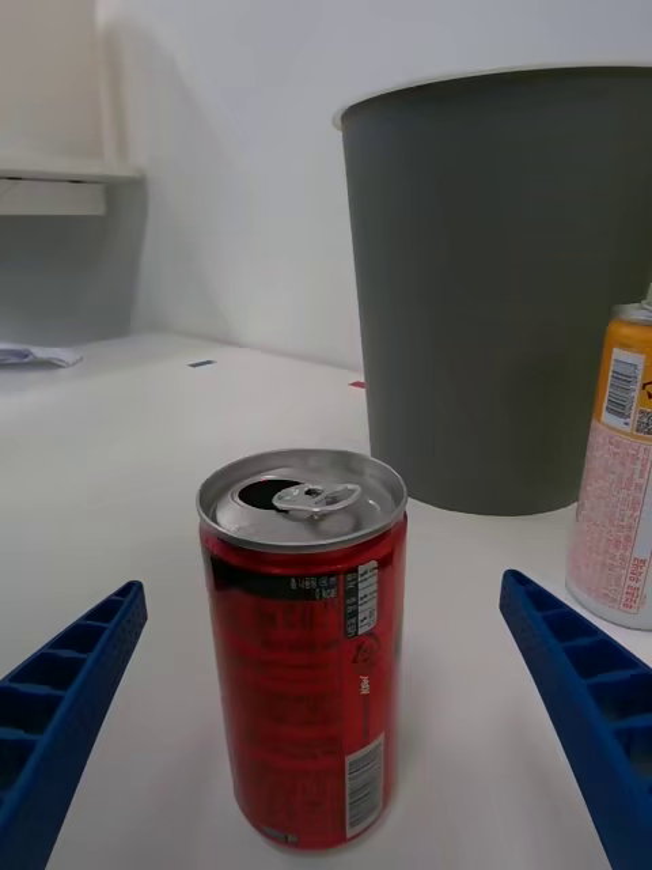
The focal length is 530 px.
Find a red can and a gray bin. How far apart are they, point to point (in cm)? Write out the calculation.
Red can: pixel (306, 639), depth ≈ 11.8 cm
Gray bin: pixel (504, 287), depth ≈ 26.4 cm
Difference in the image plane ≈ 15.2 cm
Depth difference = 26.4 - 11.8 = 14.6 cm
Straight-line distance = √(difference in the image plane² + depth difference²) = √(15.2² + 14.6²) = 21.1 cm
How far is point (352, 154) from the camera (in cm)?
29.4
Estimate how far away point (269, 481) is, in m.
0.142
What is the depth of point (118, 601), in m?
0.140
